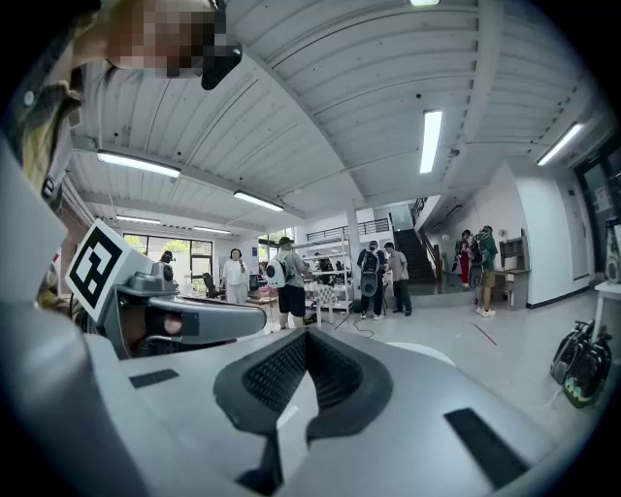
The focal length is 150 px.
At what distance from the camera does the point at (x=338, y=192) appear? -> The depth of the point at (x=338, y=192) is 324.3cm.
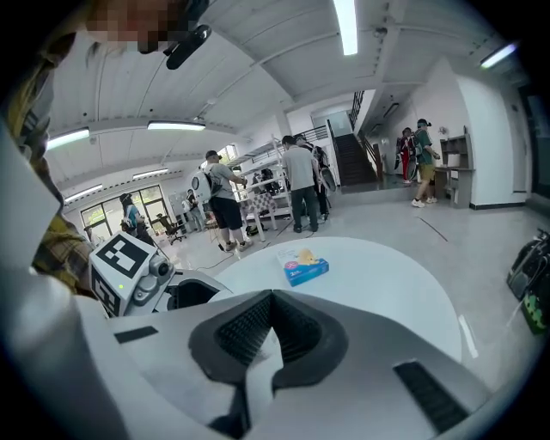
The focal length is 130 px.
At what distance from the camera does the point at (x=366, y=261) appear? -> The depth of the point at (x=366, y=261) is 23.7cm.
